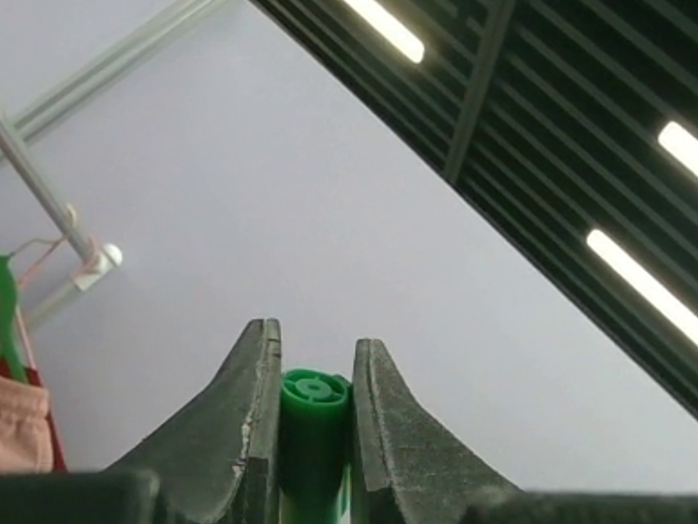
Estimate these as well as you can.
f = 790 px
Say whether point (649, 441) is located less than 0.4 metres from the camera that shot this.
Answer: Nope.
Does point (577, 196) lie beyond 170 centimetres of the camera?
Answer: Yep.
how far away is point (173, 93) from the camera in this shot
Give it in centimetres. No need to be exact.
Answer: ~102 centimetres.
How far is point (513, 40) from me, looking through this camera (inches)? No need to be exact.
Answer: ~100 inches.
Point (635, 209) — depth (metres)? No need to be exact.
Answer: ~2.63 metres.
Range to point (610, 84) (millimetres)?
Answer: ~2336 millimetres.
